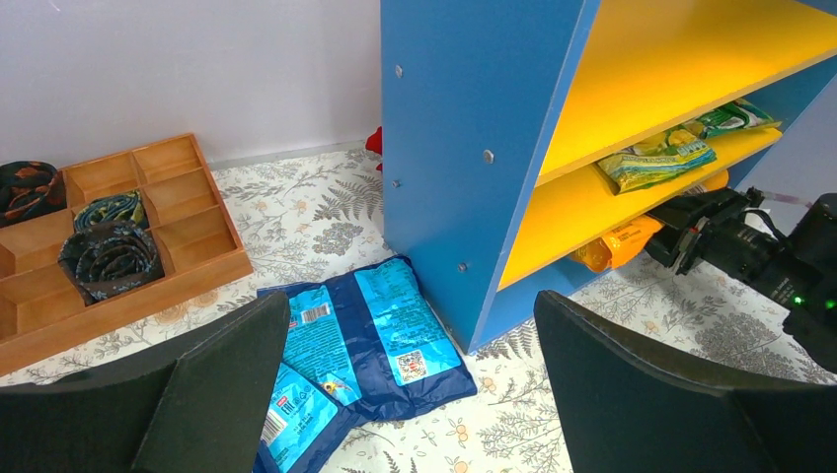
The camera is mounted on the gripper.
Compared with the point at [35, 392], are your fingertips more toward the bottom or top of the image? top
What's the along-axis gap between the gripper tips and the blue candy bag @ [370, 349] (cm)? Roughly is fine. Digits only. 12
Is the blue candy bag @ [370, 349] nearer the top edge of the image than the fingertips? no
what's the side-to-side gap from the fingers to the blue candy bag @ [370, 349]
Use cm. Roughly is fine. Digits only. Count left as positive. 5
